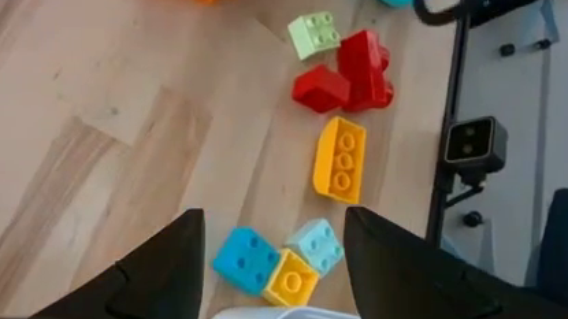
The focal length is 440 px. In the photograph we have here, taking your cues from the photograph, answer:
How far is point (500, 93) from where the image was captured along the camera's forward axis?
225.0 cm

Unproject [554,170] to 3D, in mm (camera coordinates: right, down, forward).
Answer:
(1377, 54, 2403)

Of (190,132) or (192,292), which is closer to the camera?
(192,292)

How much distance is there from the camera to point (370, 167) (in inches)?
15.51

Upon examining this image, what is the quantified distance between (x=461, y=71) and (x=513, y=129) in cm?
197.2

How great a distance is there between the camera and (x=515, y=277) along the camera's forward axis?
6.601 feet

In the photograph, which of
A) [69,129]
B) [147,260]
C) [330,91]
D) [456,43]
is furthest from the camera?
[456,43]

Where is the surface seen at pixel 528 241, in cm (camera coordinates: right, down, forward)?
(110.2, 37.1, 212.6)

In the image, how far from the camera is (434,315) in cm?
7.0

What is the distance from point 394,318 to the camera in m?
0.083

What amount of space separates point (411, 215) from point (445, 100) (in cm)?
14.0

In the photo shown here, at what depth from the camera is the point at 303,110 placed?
36.1cm

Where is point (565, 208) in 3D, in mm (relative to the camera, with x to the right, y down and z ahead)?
(755, 132, 1271)

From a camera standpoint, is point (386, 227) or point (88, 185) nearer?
point (386, 227)

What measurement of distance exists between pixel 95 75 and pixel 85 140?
0.042m

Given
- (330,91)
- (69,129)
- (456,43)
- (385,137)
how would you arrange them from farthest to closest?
1. (456,43)
2. (385,137)
3. (330,91)
4. (69,129)

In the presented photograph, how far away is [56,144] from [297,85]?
0.187 m

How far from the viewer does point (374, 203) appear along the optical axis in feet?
1.274

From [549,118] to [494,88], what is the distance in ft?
1.589

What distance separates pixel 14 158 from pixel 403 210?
31.3 centimetres

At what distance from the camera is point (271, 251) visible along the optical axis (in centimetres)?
29.4

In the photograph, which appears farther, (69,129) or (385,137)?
(385,137)

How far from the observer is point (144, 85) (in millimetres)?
284
